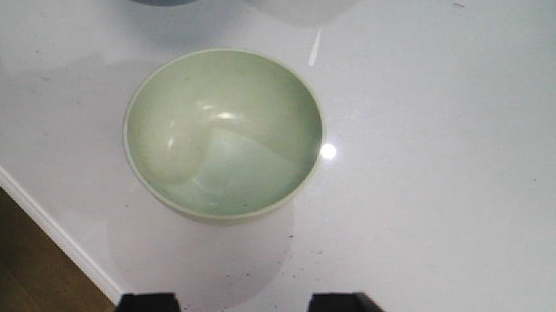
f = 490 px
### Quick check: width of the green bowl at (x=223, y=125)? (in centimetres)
approximately 12.8 centimetres

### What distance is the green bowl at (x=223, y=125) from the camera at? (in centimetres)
approximately 37.7 centimetres

